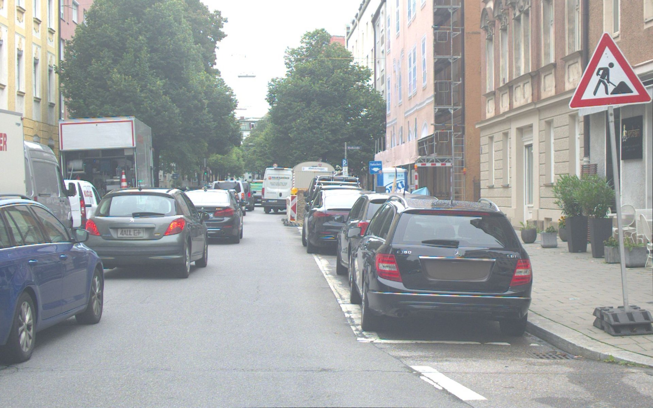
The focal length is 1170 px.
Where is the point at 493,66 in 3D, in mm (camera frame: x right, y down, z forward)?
(6300, -4923, 43328)

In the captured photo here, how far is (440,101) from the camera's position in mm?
47901

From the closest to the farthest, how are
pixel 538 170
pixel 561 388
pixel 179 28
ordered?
pixel 561 388 → pixel 538 170 → pixel 179 28

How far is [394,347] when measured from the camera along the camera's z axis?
456 inches

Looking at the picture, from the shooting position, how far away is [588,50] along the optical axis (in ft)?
100

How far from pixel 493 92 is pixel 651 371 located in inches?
1340

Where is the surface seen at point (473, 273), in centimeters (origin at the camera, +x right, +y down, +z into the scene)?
(149, 73, 1165)

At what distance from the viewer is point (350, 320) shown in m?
13.7

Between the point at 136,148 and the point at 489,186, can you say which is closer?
the point at 136,148

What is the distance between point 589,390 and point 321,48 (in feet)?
221

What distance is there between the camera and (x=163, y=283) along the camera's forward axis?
58.6ft

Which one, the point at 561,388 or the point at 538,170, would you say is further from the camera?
the point at 538,170

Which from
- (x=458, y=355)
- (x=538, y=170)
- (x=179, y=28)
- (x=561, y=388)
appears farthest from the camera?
(x=179, y=28)

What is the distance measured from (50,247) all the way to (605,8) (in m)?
20.2

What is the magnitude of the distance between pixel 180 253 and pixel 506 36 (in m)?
25.0

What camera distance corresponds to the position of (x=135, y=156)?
135ft

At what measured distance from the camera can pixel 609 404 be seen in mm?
8546

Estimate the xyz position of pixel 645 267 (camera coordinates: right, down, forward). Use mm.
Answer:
(5403, 1124, 19605)

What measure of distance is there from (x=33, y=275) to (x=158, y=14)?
49.4m

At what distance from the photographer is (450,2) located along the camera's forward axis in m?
55.3

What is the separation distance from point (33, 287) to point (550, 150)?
1011 inches

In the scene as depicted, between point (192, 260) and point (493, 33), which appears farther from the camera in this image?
point (493, 33)

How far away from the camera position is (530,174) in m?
37.2
